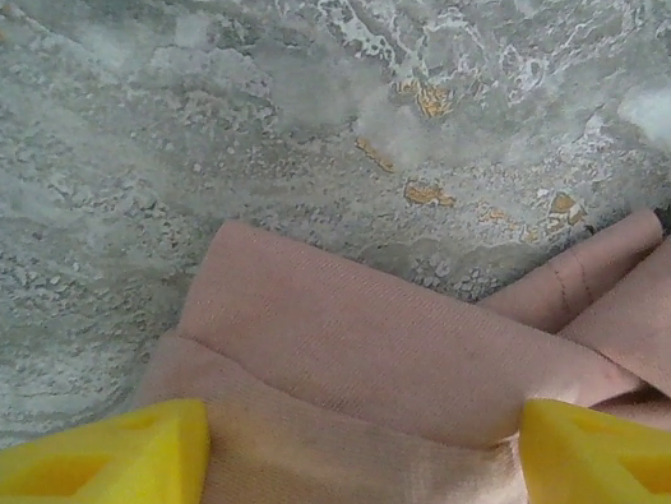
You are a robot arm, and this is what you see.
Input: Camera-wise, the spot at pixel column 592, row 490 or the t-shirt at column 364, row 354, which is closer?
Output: The spot at pixel column 592, row 490.
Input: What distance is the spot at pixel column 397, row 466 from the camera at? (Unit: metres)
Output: 0.087 metres.
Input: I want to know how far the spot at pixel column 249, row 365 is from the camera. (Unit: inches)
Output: 3.7 inches.
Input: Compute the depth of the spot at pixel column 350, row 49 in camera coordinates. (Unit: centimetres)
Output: 9.7 centimetres.
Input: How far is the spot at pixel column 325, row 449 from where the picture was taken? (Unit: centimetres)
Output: 8.8 centimetres.
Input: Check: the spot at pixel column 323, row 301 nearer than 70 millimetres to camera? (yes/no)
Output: No.
